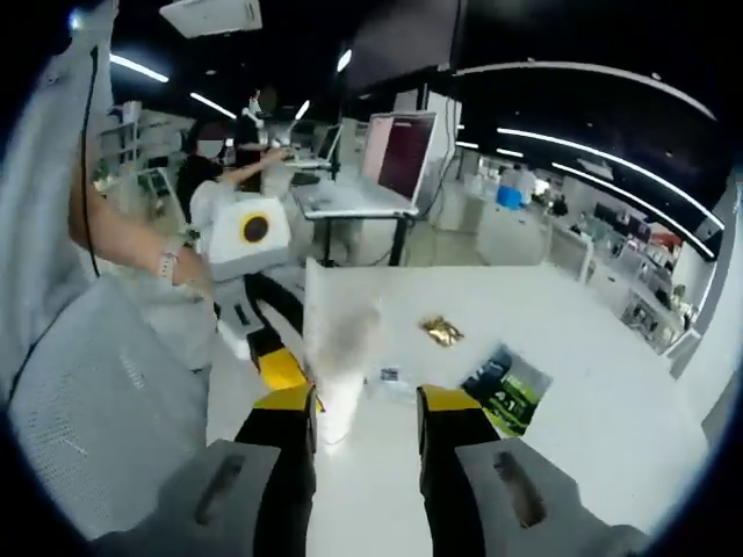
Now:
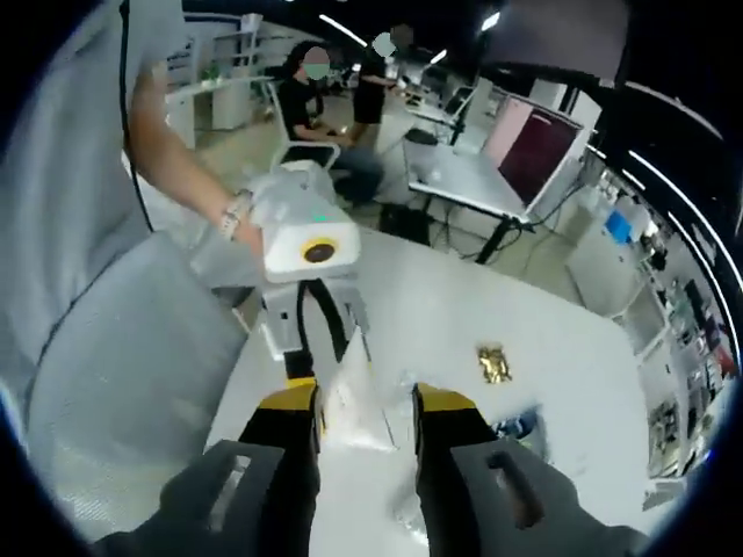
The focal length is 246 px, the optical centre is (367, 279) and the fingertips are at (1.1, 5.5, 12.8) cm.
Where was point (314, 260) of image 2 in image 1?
[252, 239]
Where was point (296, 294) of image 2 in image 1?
[244, 287]
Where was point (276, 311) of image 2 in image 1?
[230, 306]
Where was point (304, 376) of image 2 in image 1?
[275, 351]
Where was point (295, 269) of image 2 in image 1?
[238, 257]
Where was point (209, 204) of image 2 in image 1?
[145, 252]
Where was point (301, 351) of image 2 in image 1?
[263, 328]
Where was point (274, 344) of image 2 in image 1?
[234, 336]
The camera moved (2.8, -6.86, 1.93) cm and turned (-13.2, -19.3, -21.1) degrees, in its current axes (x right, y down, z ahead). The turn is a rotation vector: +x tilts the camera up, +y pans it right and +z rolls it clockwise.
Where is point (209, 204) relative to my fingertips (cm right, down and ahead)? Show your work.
Match in image 1: (145, 252)
Lens distortion: too large to triangulate
Estimated depth ≈ 22.7 cm
Right of the camera ≈ -17.8 cm
Down from the camera ≈ -8.4 cm
From the fingertips = (right, down, depth) - fingertips = (-17.8, -8.4, 22.7) - (1.1, 5.5, 12.8) = (-18.9, -13.9, 9.9) cm
Between the fingers? no
